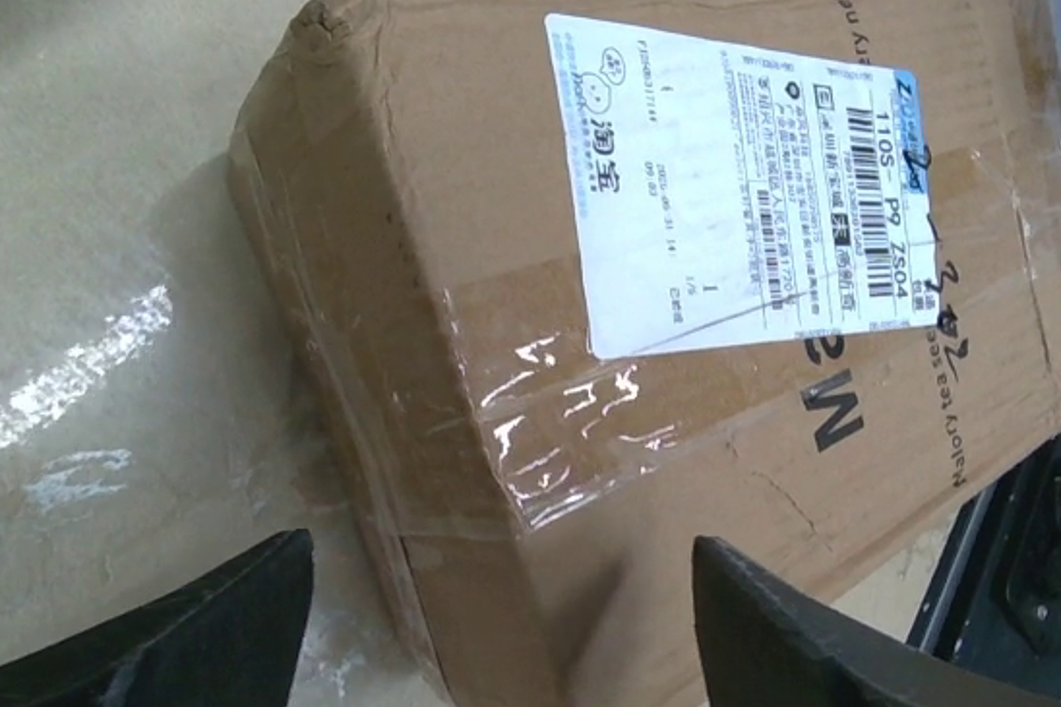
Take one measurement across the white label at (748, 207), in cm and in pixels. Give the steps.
Real size: about 7.5 cm
Edge pixels: (732, 46), (762, 341)
Size in pixels = sqrt((762 - 732)^2 + (341 - 46)^2) = 297 px
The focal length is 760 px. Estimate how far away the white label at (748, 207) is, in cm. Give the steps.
Depth = focal length * real size / size in pixels = 760 * 7.5 / 297 = 19.2 cm
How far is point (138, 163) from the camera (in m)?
0.206
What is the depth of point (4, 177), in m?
0.188
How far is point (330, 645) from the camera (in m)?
0.227
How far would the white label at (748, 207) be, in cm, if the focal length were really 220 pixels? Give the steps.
Depth = focal length * real size / size in pixels = 220 * 7.5 / 297 = 5.6 cm
